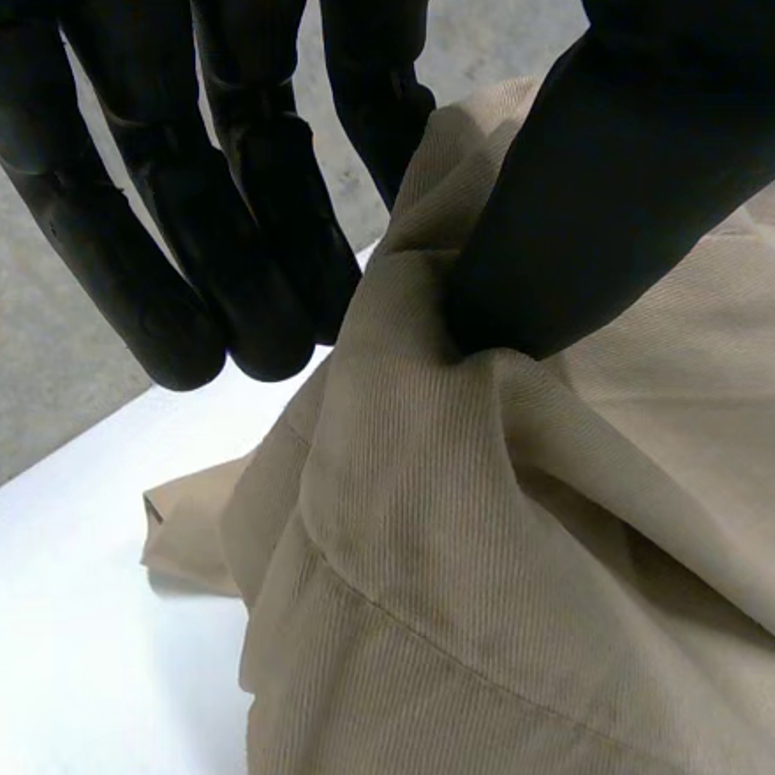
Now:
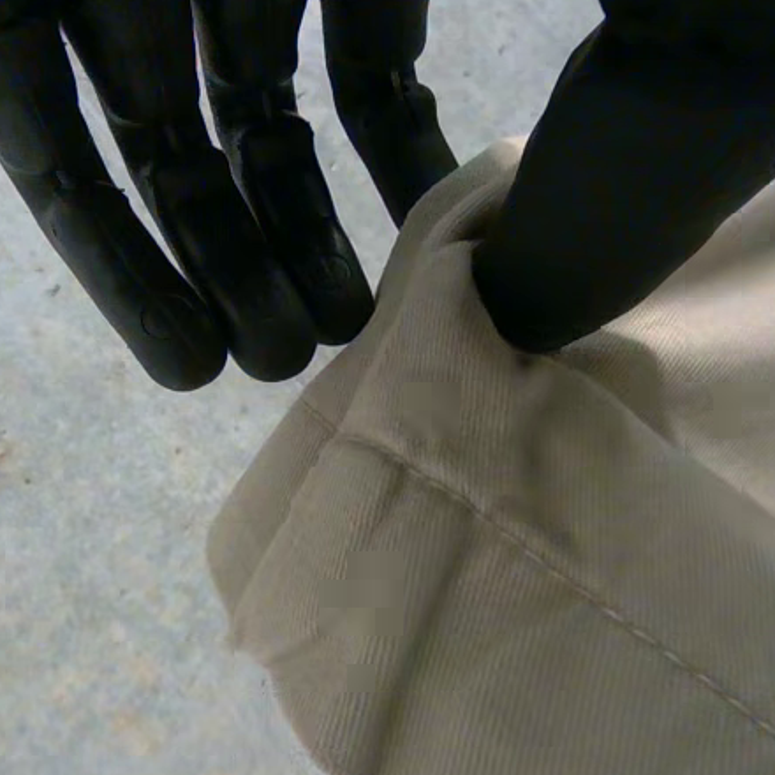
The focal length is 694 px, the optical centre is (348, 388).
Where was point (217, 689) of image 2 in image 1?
out of view
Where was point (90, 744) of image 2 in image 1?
out of view
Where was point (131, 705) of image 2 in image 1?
out of view
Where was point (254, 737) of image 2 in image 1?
out of view
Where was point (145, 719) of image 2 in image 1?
out of view
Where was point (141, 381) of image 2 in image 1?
out of view
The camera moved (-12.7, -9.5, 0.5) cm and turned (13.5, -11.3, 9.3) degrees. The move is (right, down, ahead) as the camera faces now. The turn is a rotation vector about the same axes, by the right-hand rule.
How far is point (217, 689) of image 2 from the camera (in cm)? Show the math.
In image 1: out of view, so can't triangulate
Depth by eye ≈ 61.7 cm
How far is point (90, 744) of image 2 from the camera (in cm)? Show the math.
In image 1: out of view, so can't triangulate
Depth by eye ≈ 58.1 cm
